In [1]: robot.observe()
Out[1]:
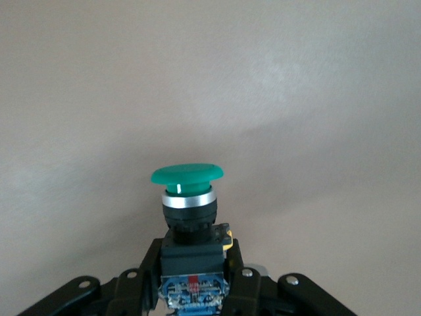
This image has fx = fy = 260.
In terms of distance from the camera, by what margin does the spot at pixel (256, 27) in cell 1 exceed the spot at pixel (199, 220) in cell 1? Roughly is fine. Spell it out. Eighty-six millimetres
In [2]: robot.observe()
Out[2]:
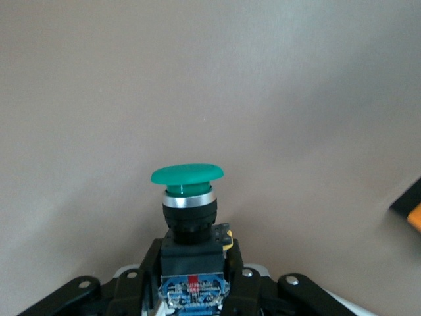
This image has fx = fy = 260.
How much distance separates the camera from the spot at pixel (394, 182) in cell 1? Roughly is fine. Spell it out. Two hundred thirty-two millimetres
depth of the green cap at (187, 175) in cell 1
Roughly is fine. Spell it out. One hundred twenty-seven millimetres
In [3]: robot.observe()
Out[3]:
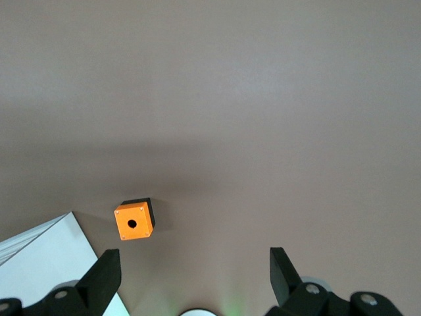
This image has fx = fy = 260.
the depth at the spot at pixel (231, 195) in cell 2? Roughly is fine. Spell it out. Three hundred nineteen millimetres
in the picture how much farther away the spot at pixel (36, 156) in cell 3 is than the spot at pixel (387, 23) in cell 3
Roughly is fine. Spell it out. Eighty-six millimetres
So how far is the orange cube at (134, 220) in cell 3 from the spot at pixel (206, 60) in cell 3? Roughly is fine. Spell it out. Four hundred thirteen millimetres
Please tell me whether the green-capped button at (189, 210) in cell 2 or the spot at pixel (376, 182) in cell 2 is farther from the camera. The spot at pixel (376, 182) in cell 2
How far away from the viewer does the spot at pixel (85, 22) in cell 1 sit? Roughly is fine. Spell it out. Two hundred thirteen millimetres
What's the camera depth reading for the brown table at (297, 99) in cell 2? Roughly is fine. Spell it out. Two hundred ninety-seven millimetres
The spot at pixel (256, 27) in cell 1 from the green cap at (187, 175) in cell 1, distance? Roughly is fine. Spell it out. One hundred fifty-five millimetres
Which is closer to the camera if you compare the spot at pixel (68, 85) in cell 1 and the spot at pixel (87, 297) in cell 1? The spot at pixel (87, 297) in cell 1
